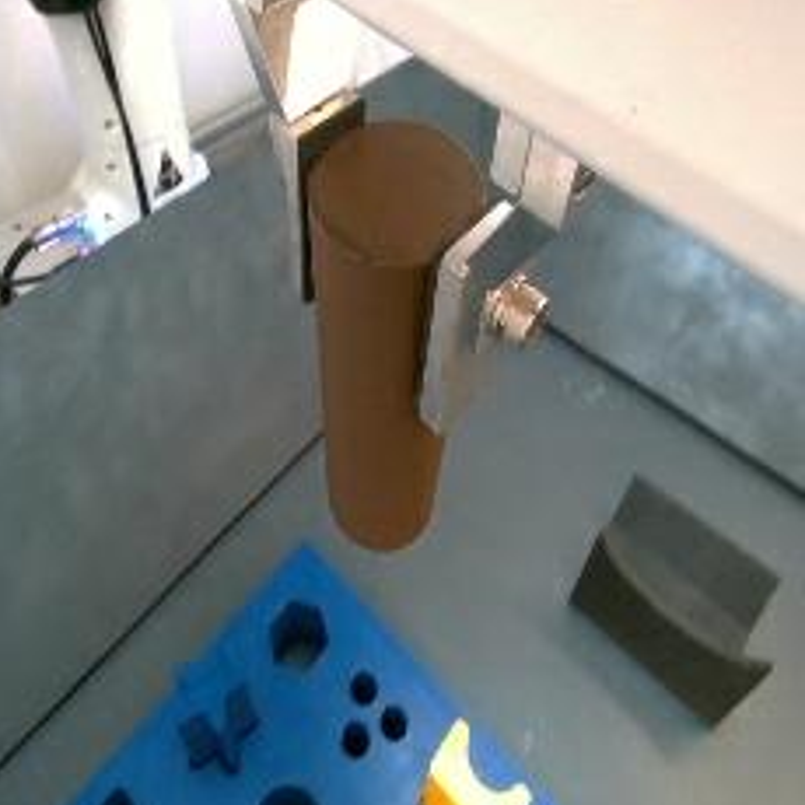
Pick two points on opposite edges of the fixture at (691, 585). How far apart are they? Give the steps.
Physical span ≈ 11.2 cm
Opposite edges: (630, 653), (729, 544)
Apparent span = √((729 - 630)² + (653 - 544)²) = 147 px
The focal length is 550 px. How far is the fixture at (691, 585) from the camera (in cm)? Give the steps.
Distance from the camera = focal length · physical span / apparent span = 550 · 11.2 / 147 = 41.9 cm
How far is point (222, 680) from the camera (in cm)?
32.1
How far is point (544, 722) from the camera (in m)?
0.408
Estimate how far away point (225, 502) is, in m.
0.490
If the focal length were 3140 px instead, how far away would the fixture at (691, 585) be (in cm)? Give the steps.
Distance from the camera = focal length · physical span / apparent span = 3140 · 11.2 / 147 = 239.2 cm
